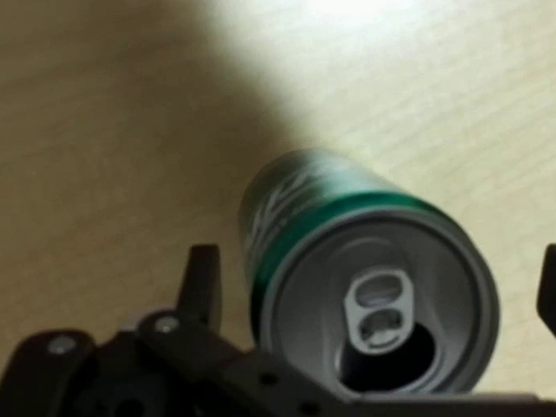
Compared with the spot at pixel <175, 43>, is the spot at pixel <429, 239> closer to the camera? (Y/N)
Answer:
Y
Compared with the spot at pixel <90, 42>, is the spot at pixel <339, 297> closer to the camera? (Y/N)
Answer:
Y
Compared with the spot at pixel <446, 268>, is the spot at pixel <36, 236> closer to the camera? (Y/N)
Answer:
N
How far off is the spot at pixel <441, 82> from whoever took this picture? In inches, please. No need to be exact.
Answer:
9 inches
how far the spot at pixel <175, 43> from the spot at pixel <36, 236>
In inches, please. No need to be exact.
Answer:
3 inches
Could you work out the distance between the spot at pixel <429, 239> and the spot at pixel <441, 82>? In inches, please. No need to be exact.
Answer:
4 inches
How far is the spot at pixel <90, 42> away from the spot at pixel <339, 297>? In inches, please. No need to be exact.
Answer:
5 inches
